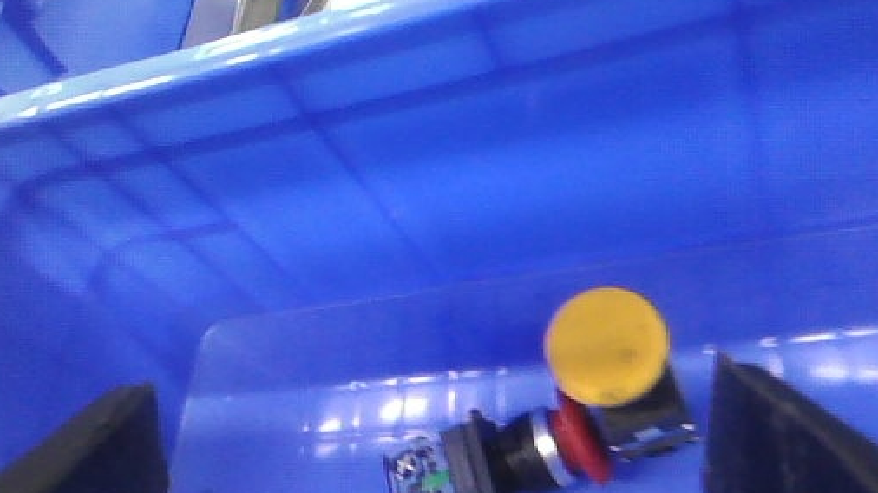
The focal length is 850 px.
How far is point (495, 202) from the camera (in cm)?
32.3
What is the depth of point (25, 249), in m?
0.33
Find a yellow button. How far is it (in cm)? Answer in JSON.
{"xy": [604, 337], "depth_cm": 26.3}
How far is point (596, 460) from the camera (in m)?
0.30
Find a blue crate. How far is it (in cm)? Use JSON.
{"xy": [320, 224], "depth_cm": 34.2}
